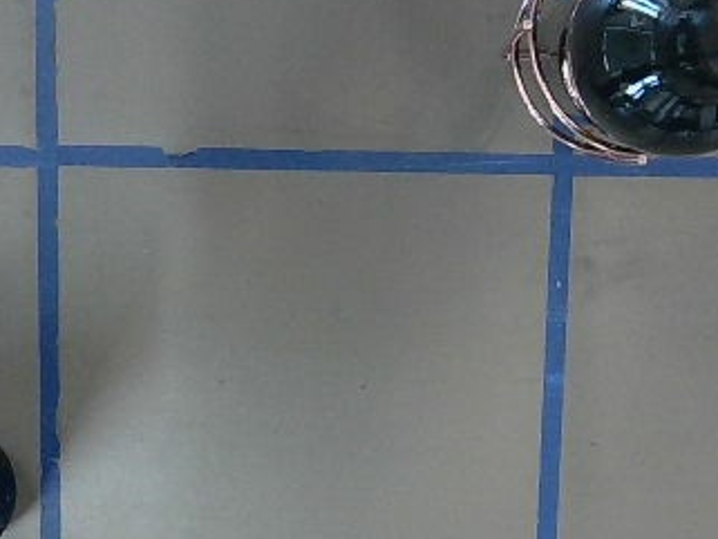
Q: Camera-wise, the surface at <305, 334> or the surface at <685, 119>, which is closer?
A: The surface at <685, 119>, it seems.
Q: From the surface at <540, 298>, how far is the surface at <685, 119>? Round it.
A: About 8 inches.
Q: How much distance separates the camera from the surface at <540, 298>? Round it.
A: Close to 19 inches.
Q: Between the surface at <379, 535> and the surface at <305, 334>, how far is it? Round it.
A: roughly 4 inches
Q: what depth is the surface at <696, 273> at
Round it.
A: Somewhere near 19 inches.
